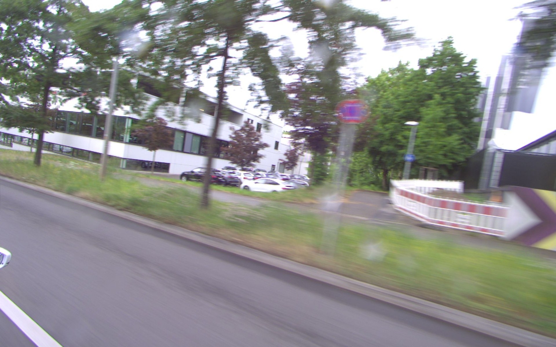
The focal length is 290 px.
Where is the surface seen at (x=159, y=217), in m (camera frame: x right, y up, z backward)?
(-2.92, -0.84, -6.95)

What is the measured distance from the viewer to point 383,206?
13.0 meters

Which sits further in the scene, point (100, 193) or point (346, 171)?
point (346, 171)

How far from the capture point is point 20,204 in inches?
292

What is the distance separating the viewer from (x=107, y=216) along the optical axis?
741 cm

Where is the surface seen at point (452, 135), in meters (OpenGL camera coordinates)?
(12.00, 3.04, -19.79)

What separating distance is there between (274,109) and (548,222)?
8653 millimetres

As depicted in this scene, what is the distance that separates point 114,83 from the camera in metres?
11.2

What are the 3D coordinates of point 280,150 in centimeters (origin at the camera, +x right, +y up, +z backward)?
(36, 663, -6401)

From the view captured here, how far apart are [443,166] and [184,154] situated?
27878 millimetres

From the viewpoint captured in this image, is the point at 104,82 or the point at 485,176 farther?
the point at 485,176

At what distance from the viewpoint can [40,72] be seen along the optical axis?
44.3 ft

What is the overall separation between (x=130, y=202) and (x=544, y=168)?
16.4m

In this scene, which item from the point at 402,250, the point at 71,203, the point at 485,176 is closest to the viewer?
the point at 402,250

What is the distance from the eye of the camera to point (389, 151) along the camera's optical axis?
834 inches

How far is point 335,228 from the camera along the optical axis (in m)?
7.24

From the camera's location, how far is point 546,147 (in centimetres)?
2521

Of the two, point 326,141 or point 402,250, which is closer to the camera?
point 402,250

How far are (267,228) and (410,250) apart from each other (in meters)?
3.04

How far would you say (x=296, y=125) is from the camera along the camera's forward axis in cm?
1425

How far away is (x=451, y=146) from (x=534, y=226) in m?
9.60

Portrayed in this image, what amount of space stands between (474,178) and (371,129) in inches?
289

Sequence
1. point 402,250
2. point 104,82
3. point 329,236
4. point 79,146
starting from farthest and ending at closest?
point 79,146, point 104,82, point 329,236, point 402,250
